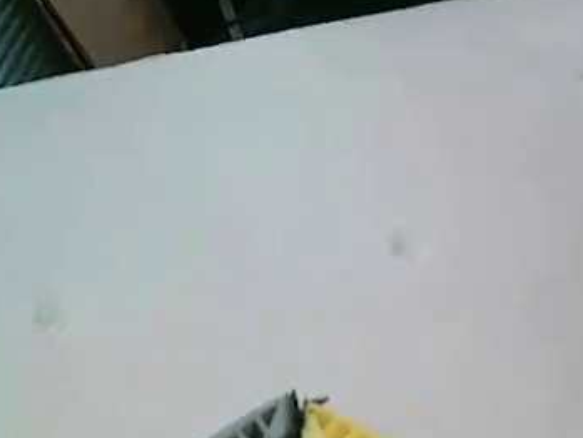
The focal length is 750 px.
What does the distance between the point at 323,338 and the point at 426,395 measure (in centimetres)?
4.6

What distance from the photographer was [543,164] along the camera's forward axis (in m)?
0.305

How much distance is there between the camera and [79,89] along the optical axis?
46.0cm

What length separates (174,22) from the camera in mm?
1804

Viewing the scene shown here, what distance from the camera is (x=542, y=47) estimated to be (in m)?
0.369

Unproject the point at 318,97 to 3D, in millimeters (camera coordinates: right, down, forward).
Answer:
(14, -62, 388)

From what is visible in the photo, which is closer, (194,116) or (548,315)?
(548,315)

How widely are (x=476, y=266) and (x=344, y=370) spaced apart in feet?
0.209

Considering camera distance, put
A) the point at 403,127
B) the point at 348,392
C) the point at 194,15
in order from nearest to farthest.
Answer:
the point at 348,392 → the point at 403,127 → the point at 194,15

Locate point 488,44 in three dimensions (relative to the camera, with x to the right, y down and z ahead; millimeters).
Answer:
(101, -89, 384)

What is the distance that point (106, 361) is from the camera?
11.33 inches

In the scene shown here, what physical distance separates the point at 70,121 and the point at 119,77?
44mm

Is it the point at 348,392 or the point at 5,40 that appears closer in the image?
the point at 348,392

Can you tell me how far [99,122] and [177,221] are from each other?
4.47 inches

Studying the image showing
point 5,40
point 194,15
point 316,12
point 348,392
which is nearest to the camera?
point 348,392

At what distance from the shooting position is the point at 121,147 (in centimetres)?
40.0

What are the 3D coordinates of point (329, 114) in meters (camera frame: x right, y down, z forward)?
(0.019, -0.052, 0.375)

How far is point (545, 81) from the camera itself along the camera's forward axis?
348 millimetres

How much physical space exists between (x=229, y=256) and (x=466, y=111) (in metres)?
0.129

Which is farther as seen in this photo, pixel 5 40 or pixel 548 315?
pixel 5 40

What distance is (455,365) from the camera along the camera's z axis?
0.244 m

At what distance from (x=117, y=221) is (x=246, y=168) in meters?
0.063

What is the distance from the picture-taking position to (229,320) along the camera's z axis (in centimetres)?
28.6
